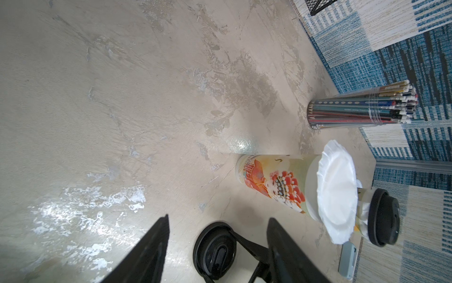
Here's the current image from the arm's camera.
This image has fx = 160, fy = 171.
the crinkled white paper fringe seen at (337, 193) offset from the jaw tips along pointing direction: 3.1 inches.
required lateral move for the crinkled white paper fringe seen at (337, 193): Right.
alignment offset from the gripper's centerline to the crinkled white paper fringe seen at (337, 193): Right 5.7 inches, down 2.1 inches.
